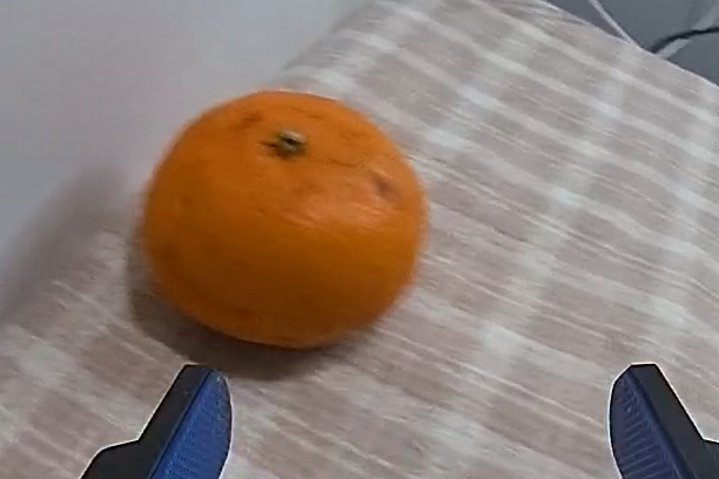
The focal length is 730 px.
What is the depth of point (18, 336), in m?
0.17
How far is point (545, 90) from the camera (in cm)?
32.6
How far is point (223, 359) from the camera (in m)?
0.18
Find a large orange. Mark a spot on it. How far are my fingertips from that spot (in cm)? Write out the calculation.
Where the fingertips would meet: at (420, 379), depth: about 13.1 cm
Large orange: at (281, 217), depth: about 16.1 cm
Ahead = object depth - fingertip depth = 16.1 - 13.1 = 3.0 cm
Right of the fingertips: about -3.1 cm
Down from the fingertips: about -2.9 cm
Straight-line distance = sqrt(ahead^2 + right^2 + down^2) = sqrt(3.0^2 + (-3.1)^2 + (-2.9)^2) = 5.2 cm
